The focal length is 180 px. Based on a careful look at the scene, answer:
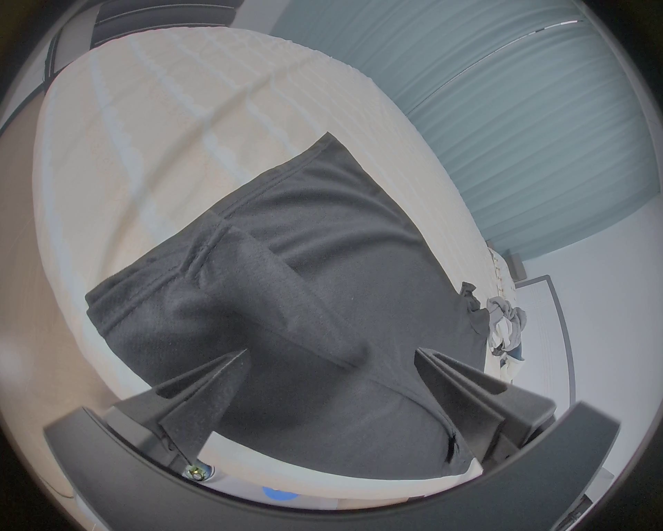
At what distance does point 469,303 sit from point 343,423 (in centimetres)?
41.0

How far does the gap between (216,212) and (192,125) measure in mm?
97

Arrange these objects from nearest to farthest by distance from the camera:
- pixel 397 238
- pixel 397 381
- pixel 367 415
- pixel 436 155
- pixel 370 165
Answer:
pixel 367 415 < pixel 397 381 < pixel 397 238 < pixel 370 165 < pixel 436 155

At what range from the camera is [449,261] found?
1.187ft

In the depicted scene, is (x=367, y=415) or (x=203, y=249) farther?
(x=367, y=415)

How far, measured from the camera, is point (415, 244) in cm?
26.2

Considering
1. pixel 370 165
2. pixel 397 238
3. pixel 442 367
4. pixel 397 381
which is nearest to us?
pixel 442 367

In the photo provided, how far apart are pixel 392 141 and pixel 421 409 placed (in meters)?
0.560

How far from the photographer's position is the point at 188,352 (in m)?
0.078

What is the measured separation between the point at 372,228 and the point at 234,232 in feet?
0.482

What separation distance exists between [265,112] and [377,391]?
1.051ft

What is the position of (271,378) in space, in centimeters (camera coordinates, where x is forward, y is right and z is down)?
(9.8, -3.7, 7.0)

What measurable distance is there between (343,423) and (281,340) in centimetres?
8.7

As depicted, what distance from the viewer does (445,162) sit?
118.8cm

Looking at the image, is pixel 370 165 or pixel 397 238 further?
pixel 370 165

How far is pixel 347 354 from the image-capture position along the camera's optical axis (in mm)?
135

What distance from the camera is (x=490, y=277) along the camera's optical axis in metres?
0.784

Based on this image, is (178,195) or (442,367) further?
(178,195)

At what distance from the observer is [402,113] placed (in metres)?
0.794

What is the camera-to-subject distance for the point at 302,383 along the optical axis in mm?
107

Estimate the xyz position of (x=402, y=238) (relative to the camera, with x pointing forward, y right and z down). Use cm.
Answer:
(24.0, 9.9, -3.8)

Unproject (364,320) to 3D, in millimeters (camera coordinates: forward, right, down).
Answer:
(156, 30, 50)

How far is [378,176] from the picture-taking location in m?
0.270
